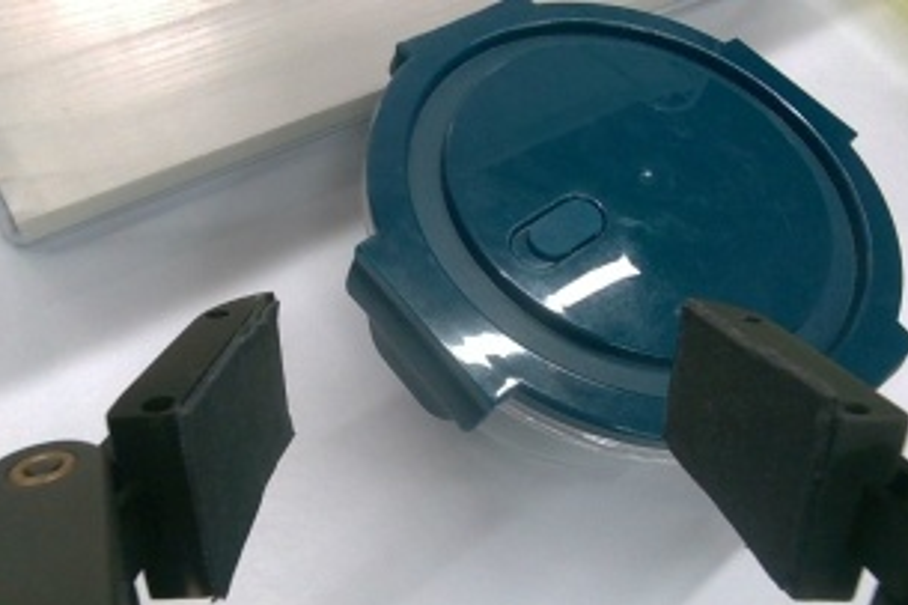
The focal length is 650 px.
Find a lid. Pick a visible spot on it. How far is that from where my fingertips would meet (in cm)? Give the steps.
Where the fingertips would meet: pixel (463, 329), depth ≈ 10.8 cm
Lid: pixel (611, 174), depth ≈ 17.1 cm
Forward = object depth - fingertip depth = 17.1 - 10.8 = 6.3 cm
Right of the fingertips ≈ 4.2 cm
Down from the fingertips ≈ -4.4 cm
Straight-line distance = √(forward² + right² + down²) = √(6.3² + 4.2² + (-4.4)²) = 8.8 cm
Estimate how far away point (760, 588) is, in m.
0.20
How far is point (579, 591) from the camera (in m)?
0.19
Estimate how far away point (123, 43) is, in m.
0.24
